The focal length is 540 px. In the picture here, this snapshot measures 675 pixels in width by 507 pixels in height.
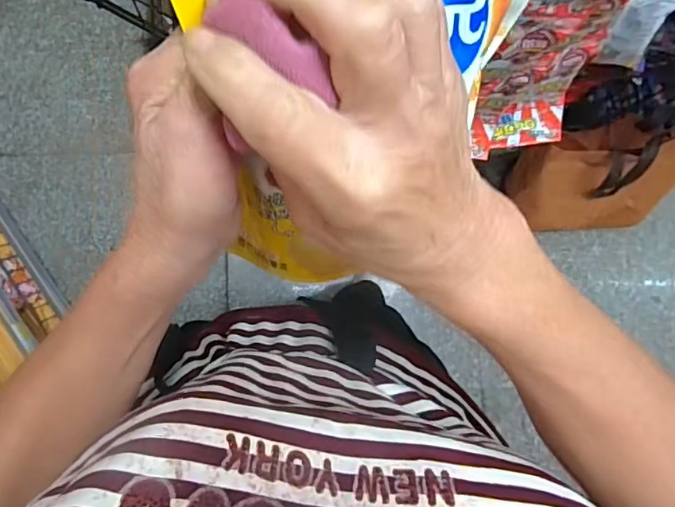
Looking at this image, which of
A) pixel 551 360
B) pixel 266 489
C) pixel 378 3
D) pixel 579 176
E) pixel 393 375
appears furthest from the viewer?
pixel 579 176

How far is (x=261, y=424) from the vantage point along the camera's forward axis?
24.8 centimetres

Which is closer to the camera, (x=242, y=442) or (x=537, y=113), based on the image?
(x=242, y=442)

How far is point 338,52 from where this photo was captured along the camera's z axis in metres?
0.157

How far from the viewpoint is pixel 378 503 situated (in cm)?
24.2

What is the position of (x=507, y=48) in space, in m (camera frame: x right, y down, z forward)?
(0.114, -0.143, 0.397)

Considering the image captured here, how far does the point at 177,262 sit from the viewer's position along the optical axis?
0.224 meters

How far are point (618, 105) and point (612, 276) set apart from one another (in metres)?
0.414

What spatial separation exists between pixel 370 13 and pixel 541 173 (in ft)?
3.515

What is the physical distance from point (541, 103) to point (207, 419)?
493 mm

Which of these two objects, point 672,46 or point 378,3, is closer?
point 378,3

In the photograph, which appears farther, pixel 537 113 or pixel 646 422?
pixel 537 113

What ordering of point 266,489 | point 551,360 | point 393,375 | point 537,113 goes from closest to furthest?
point 266,489
point 551,360
point 393,375
point 537,113

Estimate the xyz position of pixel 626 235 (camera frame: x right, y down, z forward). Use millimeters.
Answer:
(678, -47, 1441)

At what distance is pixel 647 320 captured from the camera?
1436 mm

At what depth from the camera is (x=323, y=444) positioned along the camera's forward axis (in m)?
0.256

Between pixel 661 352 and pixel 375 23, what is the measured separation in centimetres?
150.7

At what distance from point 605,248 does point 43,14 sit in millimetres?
1514

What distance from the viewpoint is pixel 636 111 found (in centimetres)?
126.1

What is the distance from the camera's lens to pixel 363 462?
0.256 m

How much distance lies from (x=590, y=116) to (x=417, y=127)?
115.7cm

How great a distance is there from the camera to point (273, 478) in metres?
0.234

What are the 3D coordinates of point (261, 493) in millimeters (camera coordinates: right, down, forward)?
(-34, 101, 227)
